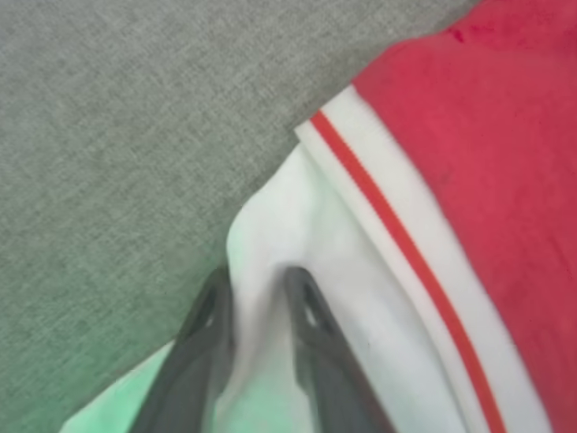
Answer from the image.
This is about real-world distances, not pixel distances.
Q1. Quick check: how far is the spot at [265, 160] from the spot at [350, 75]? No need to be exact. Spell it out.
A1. four centimetres

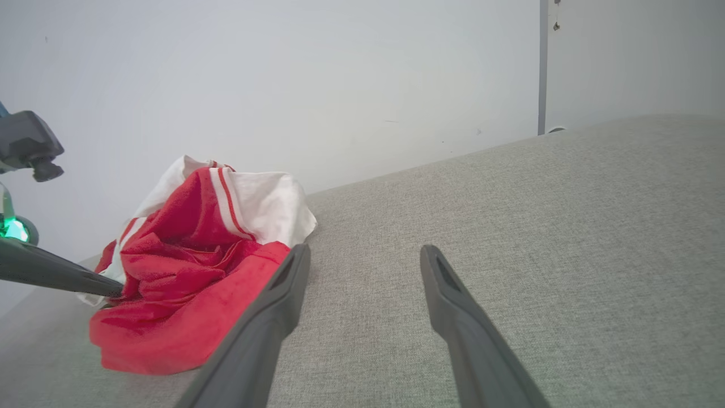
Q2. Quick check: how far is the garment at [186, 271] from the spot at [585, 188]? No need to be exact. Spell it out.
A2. thirty-two centimetres

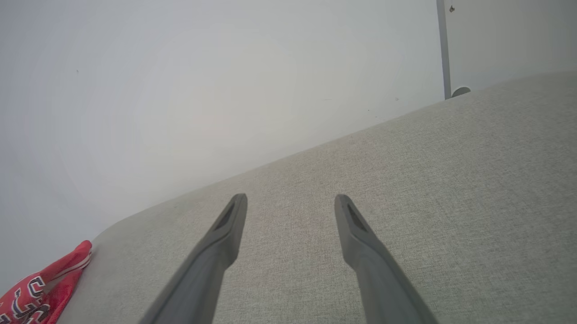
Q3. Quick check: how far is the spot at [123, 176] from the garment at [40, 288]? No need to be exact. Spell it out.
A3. forty-two centimetres

